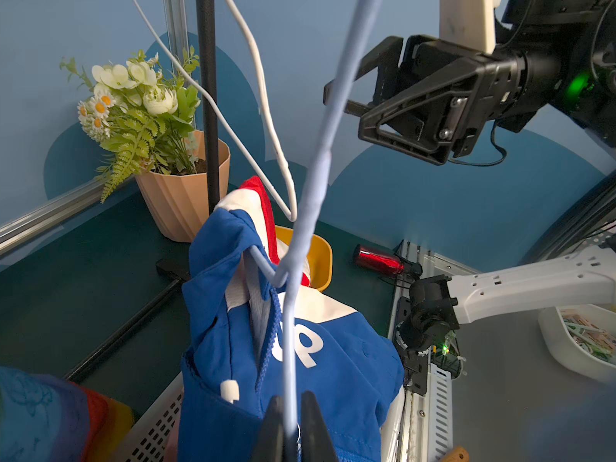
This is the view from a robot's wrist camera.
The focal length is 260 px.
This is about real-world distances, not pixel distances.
Q1. What distance is there between the point at (x=479, y=46) and the point at (x=27, y=328)? Roughly is fine.
A1. roughly 66 cm

Q2. Checking: how far is the point at (x=479, y=46) from my camera right now? Roughly is fine.
A2. roughly 20 cm

Q3. How far is the point at (x=14, y=338) from where the picture was taken? Roughly is fine.
A3. roughly 37 cm

Q4. Report the point-to-point distance between the point at (x=587, y=165) and the point at (x=41, y=314). Roughly is fine.
A4. roughly 106 cm

Q5. For this photo, is the point at (x=27, y=328) or the point at (x=587, y=165) closer to the camera?
A5. the point at (x=27, y=328)

Q6. distance from camera to the point at (x=153, y=138)? Roughly is fine.
A6. roughly 38 cm

